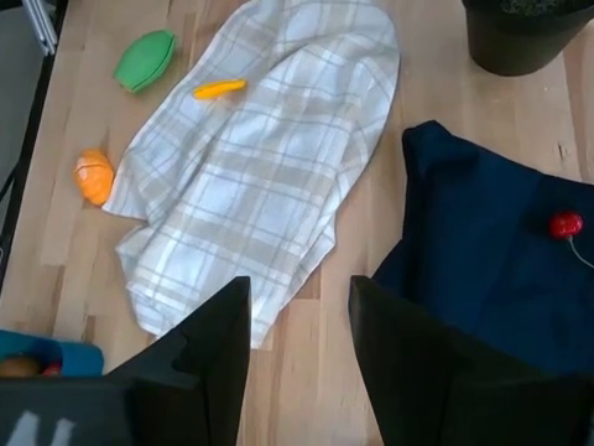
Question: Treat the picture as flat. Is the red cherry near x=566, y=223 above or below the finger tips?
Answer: Above.

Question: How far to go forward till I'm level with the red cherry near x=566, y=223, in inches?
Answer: About 8.0 in.

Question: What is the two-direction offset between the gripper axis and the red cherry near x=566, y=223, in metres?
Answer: Right 0.227 m, then down 0.057 m.

